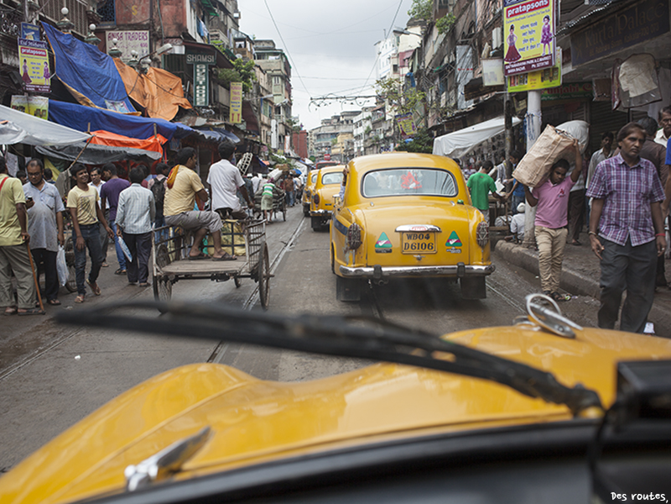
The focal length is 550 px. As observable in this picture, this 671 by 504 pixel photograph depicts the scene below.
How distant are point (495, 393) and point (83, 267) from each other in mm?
7883

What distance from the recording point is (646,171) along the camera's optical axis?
4713 millimetres

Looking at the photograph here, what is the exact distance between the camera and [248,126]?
44006mm

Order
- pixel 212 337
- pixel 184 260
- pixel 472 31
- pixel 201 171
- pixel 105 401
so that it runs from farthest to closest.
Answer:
1. pixel 201 171
2. pixel 472 31
3. pixel 184 260
4. pixel 105 401
5. pixel 212 337

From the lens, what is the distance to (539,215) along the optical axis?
6858 millimetres

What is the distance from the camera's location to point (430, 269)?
6527mm

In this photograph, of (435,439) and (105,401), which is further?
(105,401)

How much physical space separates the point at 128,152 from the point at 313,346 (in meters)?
13.9

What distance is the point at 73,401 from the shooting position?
430cm

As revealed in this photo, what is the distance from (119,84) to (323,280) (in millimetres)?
12536

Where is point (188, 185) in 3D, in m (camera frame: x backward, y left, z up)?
(-7.41, 1.95, 0.89)

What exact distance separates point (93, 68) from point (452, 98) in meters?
19.6

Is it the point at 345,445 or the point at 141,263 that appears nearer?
the point at 345,445

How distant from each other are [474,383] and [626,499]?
452 millimetres

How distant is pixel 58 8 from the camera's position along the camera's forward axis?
55.1 feet

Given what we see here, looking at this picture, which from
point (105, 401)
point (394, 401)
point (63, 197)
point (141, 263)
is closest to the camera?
point (394, 401)

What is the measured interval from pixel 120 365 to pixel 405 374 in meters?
4.22

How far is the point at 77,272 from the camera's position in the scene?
8.04 m

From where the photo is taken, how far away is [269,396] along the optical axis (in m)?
1.83

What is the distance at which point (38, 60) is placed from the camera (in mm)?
12125

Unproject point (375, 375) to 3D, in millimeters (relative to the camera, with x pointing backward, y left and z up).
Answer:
(-1739, -126, -389)

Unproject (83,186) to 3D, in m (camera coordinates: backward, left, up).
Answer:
(-8.52, 3.83, 1.00)

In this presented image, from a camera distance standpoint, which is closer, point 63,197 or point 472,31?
point 63,197
